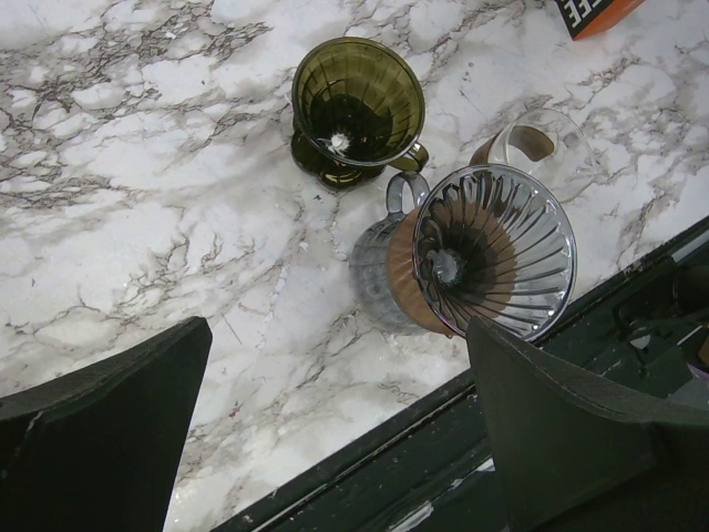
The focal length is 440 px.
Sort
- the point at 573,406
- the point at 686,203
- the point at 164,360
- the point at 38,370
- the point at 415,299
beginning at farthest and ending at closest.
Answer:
the point at 686,203 > the point at 38,370 > the point at 415,299 > the point at 164,360 > the point at 573,406

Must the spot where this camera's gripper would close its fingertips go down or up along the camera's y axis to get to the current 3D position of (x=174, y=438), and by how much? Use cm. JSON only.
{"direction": "down", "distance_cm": 2.7}

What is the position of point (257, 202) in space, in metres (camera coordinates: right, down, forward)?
(-0.090, -0.062, 0.390)

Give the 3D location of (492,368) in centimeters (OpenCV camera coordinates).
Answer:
(3.8, 2.8, 12.3)

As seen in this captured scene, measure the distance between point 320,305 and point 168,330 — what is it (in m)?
0.267

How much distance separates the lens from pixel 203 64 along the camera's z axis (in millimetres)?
391

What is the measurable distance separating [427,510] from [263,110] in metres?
0.398

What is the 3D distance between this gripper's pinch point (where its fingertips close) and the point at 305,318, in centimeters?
24.4

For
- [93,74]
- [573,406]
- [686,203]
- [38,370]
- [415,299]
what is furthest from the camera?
[686,203]

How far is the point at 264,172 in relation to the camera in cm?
39.4

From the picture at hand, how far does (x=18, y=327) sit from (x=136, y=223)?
11.9 cm

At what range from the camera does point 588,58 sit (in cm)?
50.1

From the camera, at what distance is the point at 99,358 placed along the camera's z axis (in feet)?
1.133

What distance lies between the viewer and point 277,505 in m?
0.367

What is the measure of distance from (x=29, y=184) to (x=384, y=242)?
0.955 feet

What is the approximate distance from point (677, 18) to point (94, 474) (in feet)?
2.418

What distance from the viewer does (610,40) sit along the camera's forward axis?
51.2 cm

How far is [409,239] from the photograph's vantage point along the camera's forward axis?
30.2cm

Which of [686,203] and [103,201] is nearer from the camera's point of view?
[103,201]

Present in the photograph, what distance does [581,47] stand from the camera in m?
0.500

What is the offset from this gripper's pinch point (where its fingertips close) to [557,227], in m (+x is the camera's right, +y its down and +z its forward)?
(0.134, -0.047, 0.126)

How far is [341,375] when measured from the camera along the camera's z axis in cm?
39.1

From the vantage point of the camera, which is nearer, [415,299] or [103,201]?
[415,299]

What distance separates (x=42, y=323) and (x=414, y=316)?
0.291 m

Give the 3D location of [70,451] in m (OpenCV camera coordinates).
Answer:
(-0.051, 0.032, 0.076)

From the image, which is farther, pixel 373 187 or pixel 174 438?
pixel 373 187

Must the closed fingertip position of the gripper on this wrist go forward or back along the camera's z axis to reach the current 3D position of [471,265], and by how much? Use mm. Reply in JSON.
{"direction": "forward", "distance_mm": 177}
